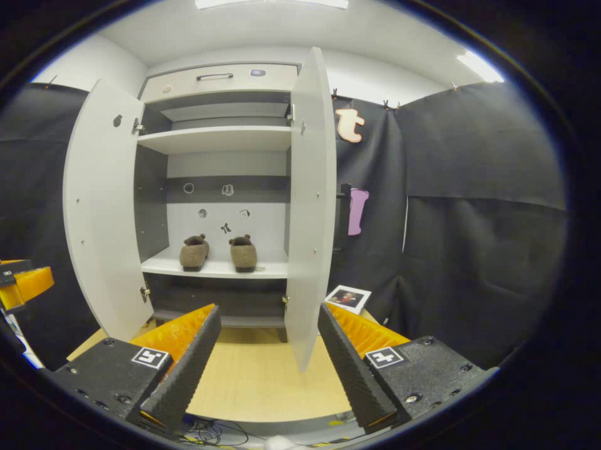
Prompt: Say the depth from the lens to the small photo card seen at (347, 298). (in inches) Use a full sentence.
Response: The distance from the camera to the small photo card seen at (347, 298) is 31.6 in.

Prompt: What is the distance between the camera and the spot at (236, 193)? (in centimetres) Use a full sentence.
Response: The camera sees the spot at (236, 193) at a depth of 75.7 cm.

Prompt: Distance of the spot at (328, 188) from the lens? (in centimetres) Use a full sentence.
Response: From where the picture was taken, the spot at (328, 188) is about 27.7 cm away.

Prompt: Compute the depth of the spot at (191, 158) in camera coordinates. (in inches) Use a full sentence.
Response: The spot at (191, 158) lies at roughly 26.9 in from the camera.

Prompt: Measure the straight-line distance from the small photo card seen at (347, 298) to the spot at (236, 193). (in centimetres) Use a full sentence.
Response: Between the small photo card seen at (347, 298) and the spot at (236, 193), the distance is 68.8 cm.

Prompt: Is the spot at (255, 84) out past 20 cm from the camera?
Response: yes

